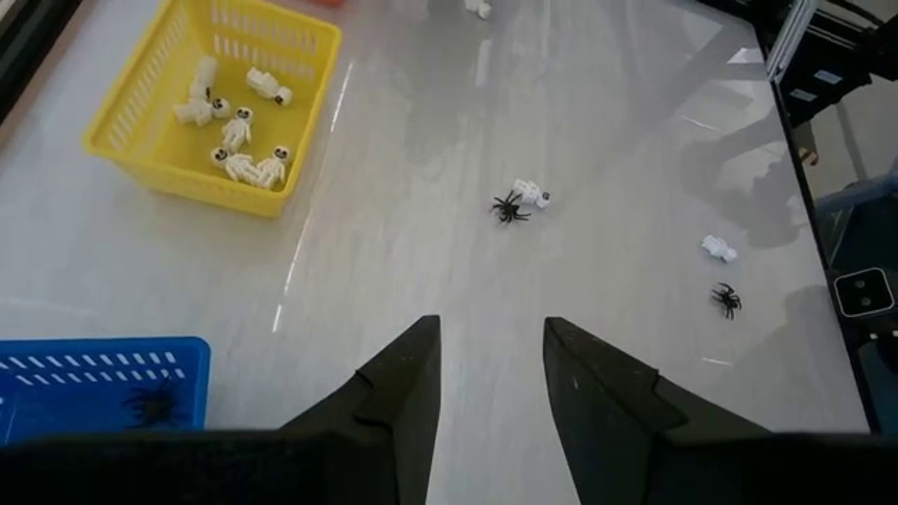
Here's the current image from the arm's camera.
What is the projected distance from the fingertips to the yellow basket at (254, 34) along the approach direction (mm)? In the pointing direction, the distance still to close between the jaws and the yellow basket at (254, 34) is 277 millimeters.
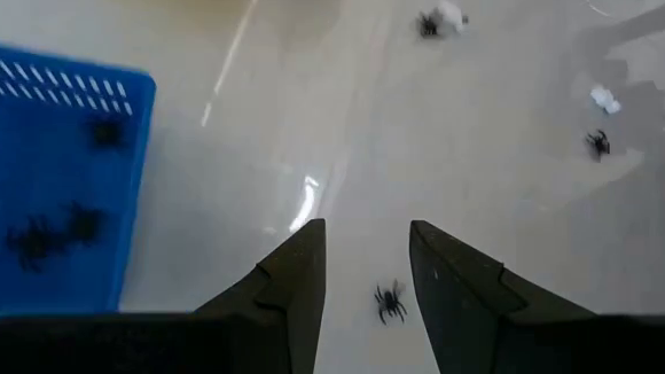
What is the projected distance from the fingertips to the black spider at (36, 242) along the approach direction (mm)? In the pointing direction, the distance still to close between the jaws and the black spider at (36, 242) is 100 millimeters.
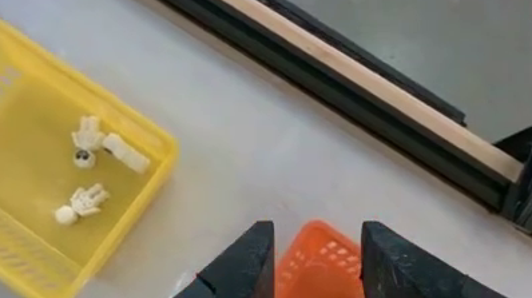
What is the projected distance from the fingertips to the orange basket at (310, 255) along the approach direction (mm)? In the pointing direction, the distance still to close between the jaws and the orange basket at (310, 255) is 133 millimeters.
